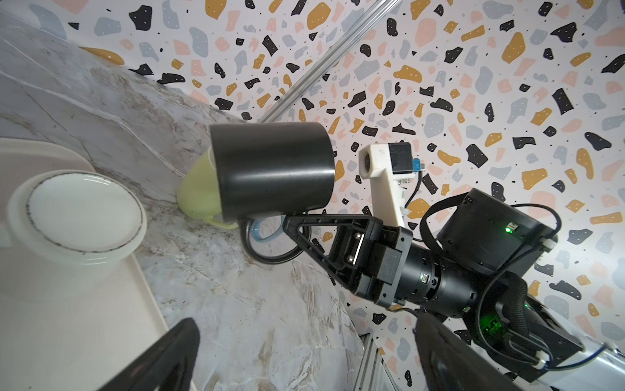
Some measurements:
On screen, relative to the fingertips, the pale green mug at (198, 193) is higher.
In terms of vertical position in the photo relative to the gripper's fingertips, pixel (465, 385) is further down.
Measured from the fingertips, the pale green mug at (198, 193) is 0.27 m away.
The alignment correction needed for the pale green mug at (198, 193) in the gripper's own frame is 0.16 m to the left and 0.04 m down.
